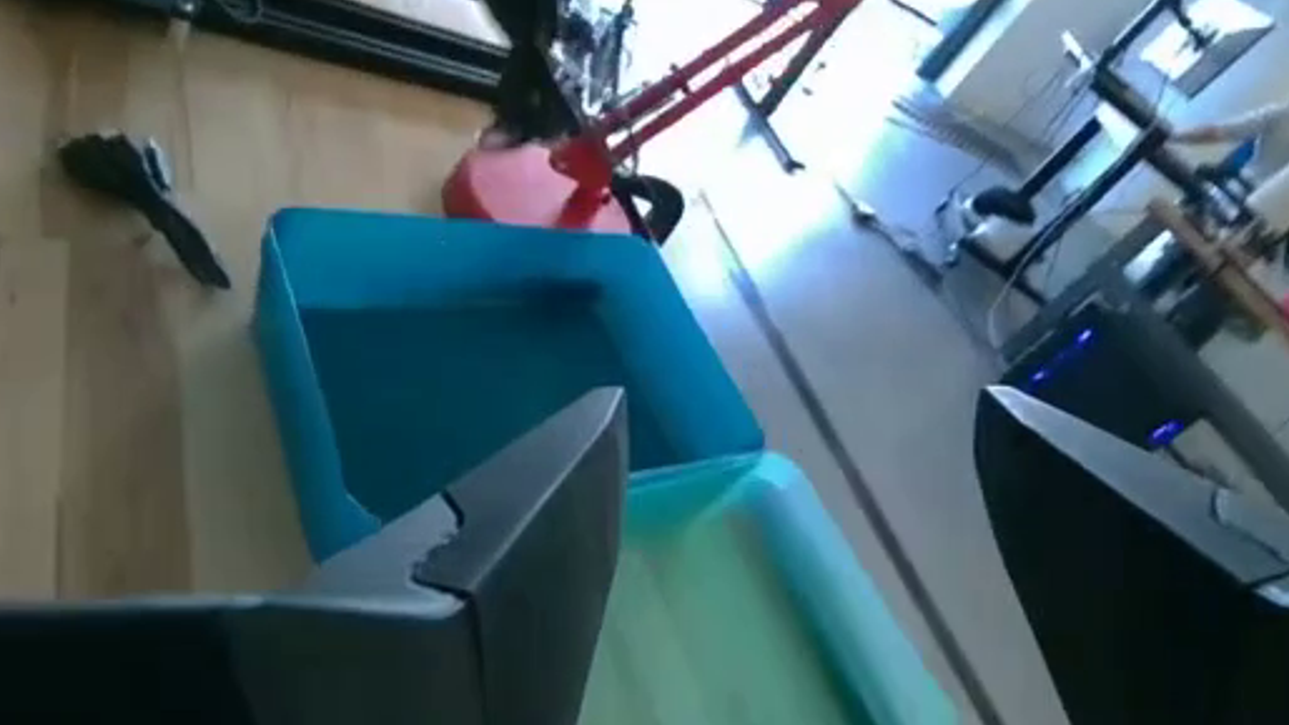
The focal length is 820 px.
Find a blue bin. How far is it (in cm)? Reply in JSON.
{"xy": [440, 324], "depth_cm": 50.9}
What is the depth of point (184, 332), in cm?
40.9
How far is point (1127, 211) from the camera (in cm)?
341.3
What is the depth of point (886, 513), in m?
2.153
